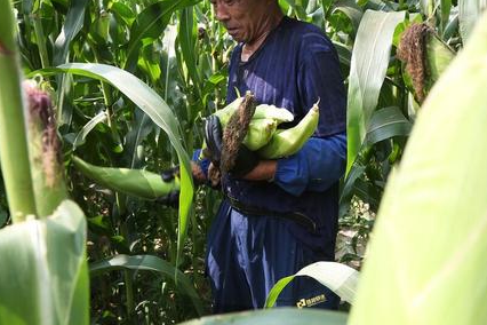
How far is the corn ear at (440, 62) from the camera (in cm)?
89.1
